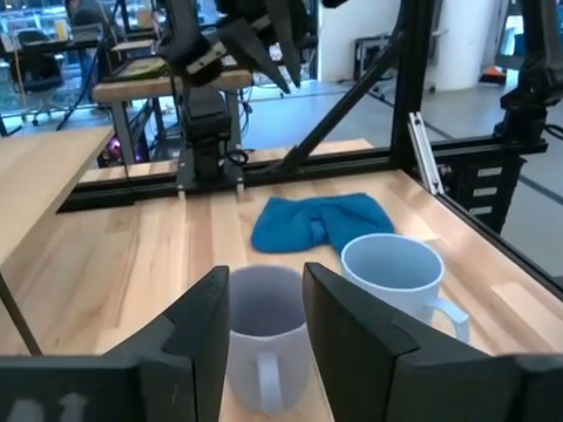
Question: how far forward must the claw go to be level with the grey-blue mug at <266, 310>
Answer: For the fingertips to be even with the grey-blue mug at <266, 310>, the arm must advance 202 mm.

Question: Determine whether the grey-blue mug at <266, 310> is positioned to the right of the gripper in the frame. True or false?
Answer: True.

